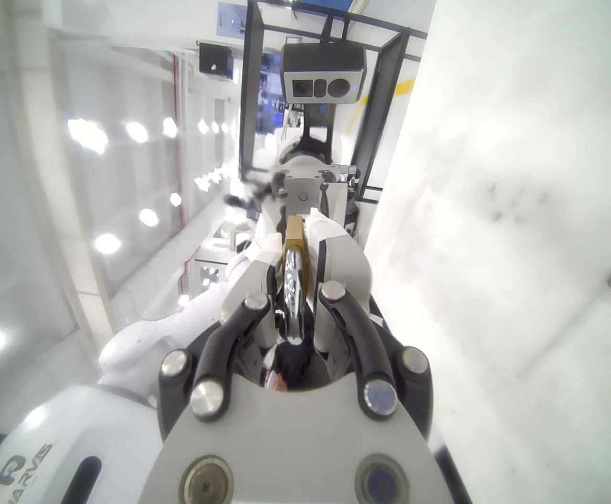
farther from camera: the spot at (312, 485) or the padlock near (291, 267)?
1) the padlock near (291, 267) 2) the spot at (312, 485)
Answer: 1)
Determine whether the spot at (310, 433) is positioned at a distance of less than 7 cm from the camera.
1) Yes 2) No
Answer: 1)
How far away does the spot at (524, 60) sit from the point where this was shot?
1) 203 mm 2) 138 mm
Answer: 1)
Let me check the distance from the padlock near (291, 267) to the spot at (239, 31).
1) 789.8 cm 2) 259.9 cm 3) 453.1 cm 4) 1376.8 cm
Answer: 3)
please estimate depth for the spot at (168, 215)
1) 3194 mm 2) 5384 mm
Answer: 2)
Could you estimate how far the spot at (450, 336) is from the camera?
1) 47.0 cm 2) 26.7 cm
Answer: 2)
